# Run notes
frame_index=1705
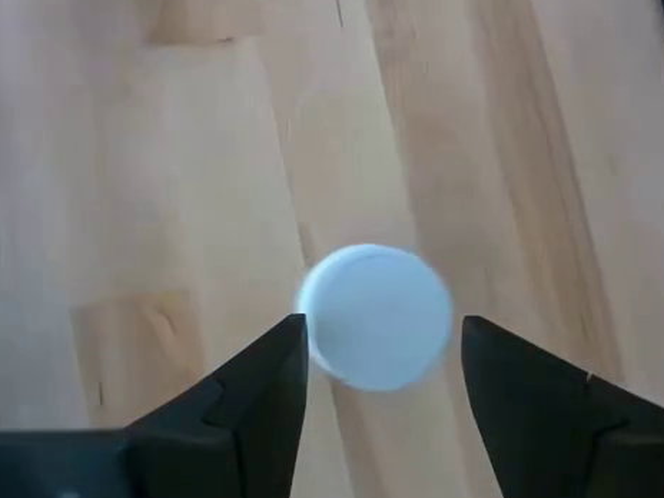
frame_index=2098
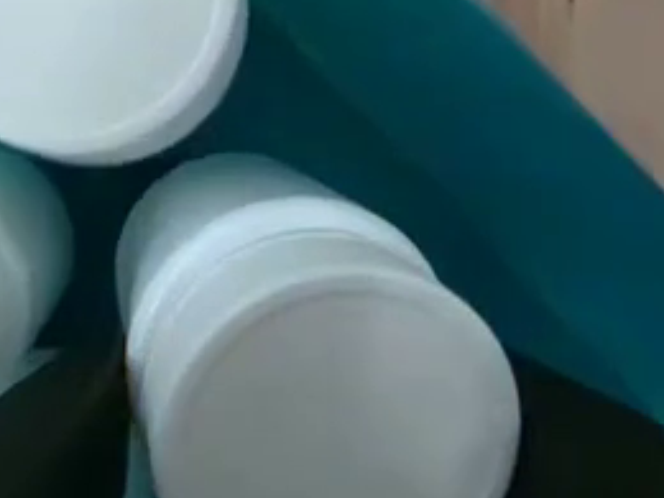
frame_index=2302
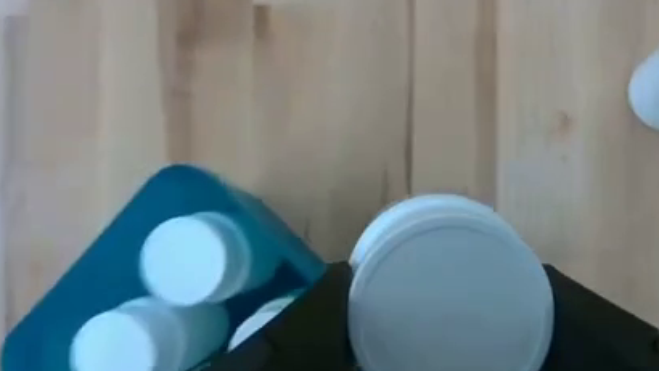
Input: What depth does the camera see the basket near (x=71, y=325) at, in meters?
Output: 0.238 m
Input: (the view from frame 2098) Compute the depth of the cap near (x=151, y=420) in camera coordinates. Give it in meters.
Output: 0.079 m
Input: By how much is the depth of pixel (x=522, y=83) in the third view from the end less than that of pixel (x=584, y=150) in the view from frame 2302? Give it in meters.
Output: 0.053 m
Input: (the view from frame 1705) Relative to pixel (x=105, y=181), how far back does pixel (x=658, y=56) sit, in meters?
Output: 0.035 m
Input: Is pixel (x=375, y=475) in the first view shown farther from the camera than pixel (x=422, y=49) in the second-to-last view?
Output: Yes
